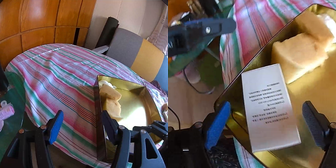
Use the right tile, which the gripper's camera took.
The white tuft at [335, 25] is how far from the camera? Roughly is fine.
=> Roughly 7 inches
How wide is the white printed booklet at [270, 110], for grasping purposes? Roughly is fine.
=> Roughly 2 inches
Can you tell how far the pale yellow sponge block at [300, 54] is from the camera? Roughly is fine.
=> Roughly 6 inches
